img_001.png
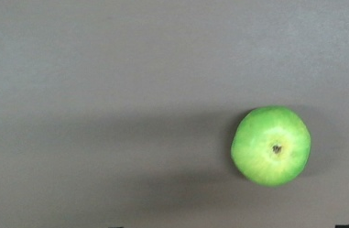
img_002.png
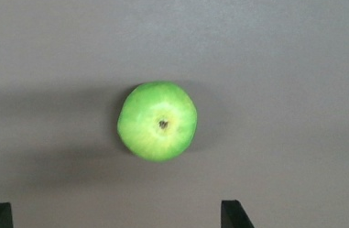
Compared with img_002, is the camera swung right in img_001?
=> no
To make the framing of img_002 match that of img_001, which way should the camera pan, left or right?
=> left
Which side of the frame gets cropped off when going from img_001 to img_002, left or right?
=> left
